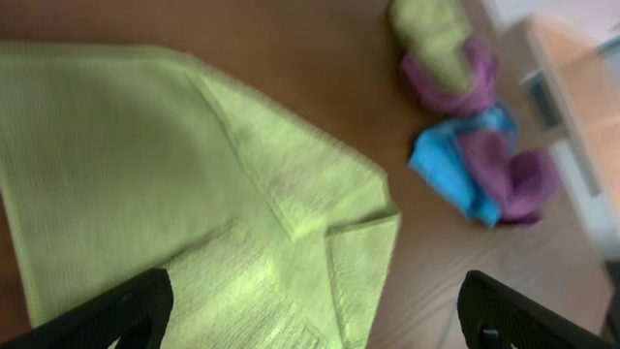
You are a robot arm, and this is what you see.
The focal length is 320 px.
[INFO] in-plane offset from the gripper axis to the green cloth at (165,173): 4.2 inches to the left, 1.0 inches down
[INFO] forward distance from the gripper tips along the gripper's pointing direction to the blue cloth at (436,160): 12.8 inches
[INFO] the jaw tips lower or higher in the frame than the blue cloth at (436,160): lower
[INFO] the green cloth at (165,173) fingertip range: 6.8 inches
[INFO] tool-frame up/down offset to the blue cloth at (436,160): 3.9 inches down
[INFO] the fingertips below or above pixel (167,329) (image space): above
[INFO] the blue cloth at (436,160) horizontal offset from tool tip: 6.7 inches to the right
